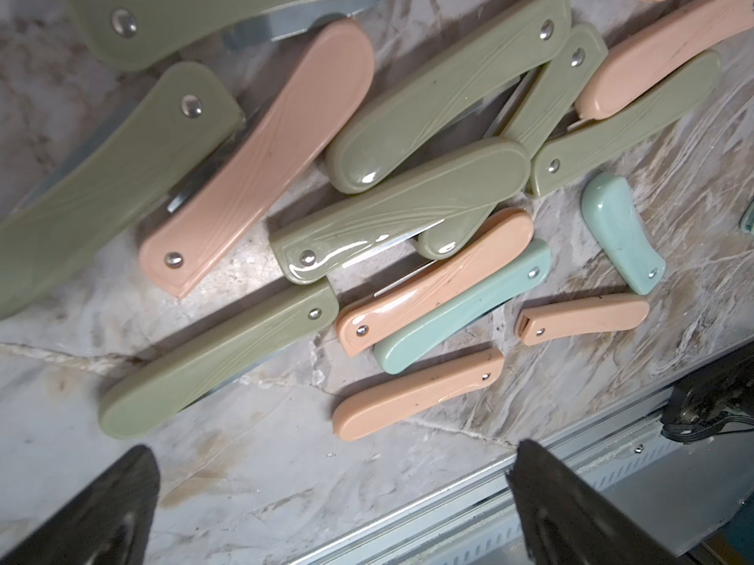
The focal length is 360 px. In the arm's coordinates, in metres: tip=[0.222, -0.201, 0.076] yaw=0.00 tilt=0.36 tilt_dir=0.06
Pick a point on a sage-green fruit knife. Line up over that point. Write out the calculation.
Sage-green fruit knife: pixel (214, 358)
Where the gripper would land: (285, 333)
Gap right in the image ≈ -0.028 m
Gap up in the image ≈ -0.003 m
Image right, in the arm's axes = (cos(yaw), sin(yaw)) = (cos(0.00), sin(0.00)) = (1.000, 0.000)
Image up, in the arm's axes = (-sin(yaw), cos(yaw)) = (0.000, 1.000)
Move = gap right × image right + gap up × image up = -0.028 × (1.000, 0.000) + (-0.003) × (0.000, 1.000) = (-0.028, -0.003) m
New position = tip + move = (0.222, -0.201) + (-0.028, -0.003) = (0.194, -0.204) m
Length of the move = √((-0.028)² + (-0.003)²) = 0.028 m
Lined up to begin with (within 0.02 m)? 0.028 ≥ 0.02, so no
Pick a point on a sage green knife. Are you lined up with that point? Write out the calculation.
Sage green knife: pixel (521, 39)
Where the gripper would land: (285, 333)
Gap right in the image ≈ 0.086 m
Gap up in the image ≈ 0.095 m
Image right, in the arm's axes = (cos(yaw), sin(yaw)) = (cos(0.00), sin(0.00)) = (1.000, 0.000)
Image up, in the arm's axes = (-sin(yaw), cos(yaw)) = (0.000, 1.000)
Move = gap right × image right + gap up × image up = 0.086 × (1.000, 0.000) + 0.095 × (0.000, 1.000) = (0.086, 0.095) m
New position = tip + move = (0.222, -0.201) + (0.086, 0.095) = (0.308, -0.106) m
Length of the move = √(0.086² + 0.095²) = 0.128 m
Lined up (within 0.02 m)? 0.128 ≥ 0.02, so no
